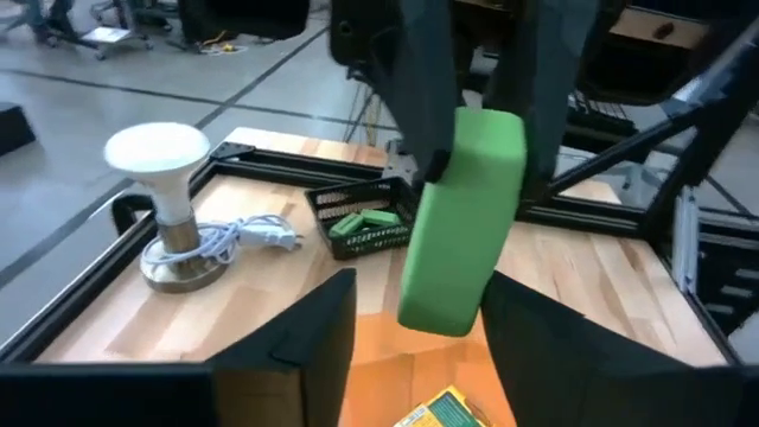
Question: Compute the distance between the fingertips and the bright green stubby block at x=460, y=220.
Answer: 1.1 inches

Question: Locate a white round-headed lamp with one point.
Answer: x=166, y=178

